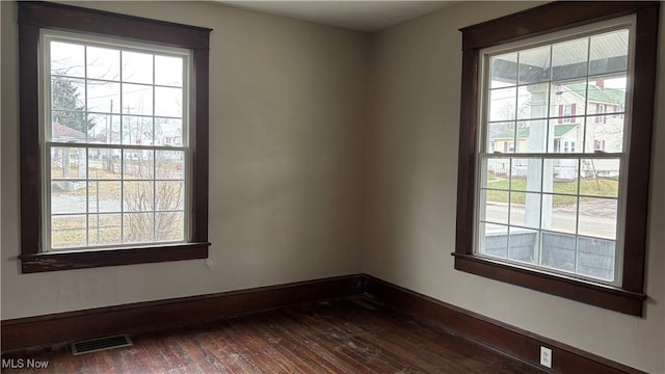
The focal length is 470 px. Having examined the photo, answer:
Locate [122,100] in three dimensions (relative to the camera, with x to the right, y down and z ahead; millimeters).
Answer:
(-1687, -695, 3756)

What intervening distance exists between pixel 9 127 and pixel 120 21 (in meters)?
1.12

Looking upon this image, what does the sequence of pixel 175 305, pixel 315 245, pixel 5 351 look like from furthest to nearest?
pixel 315 245 → pixel 175 305 → pixel 5 351

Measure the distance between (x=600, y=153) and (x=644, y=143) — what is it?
28cm

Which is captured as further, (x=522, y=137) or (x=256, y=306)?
(x=256, y=306)

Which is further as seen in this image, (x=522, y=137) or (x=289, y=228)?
(x=289, y=228)

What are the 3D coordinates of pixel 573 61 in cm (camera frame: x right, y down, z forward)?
(162, -84, 316)

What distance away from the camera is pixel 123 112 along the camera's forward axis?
3.77m

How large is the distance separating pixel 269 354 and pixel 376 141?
95.6 inches

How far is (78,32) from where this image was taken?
3.52m

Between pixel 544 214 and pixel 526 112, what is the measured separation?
0.76 metres

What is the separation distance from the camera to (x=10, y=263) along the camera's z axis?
11.1 feet

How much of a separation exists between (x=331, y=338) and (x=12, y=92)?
9.78 ft

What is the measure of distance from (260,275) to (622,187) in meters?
3.04

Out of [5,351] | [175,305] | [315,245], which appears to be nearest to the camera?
[5,351]

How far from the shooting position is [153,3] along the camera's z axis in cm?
380

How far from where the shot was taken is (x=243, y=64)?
424 cm

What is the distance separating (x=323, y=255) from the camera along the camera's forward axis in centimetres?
482

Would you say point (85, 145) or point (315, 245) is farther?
point (315, 245)

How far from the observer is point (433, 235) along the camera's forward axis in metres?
4.21

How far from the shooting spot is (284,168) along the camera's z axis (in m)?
4.54

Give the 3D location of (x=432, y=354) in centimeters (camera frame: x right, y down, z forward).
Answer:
(75, 125, 349)

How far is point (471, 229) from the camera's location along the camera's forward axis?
3.86 metres
